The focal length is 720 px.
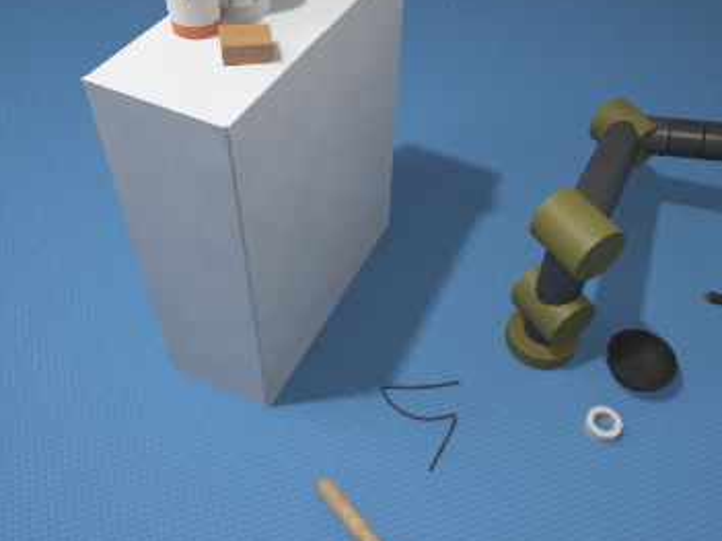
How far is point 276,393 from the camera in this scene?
106.3cm

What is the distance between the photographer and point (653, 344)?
110.3cm

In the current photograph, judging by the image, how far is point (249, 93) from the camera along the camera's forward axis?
0.71 meters

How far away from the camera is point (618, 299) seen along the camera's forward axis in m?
1.20

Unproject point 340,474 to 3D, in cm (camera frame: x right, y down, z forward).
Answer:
(-2.7, 27.7, 98.7)

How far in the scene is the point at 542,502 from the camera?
96.0 centimetres

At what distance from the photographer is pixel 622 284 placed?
1219 millimetres

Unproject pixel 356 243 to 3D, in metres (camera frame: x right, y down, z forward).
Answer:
(-0.005, -0.043, 1.169)

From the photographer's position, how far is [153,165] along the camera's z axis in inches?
30.18

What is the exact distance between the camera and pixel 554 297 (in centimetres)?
100.6

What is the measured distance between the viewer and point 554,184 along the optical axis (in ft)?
4.55
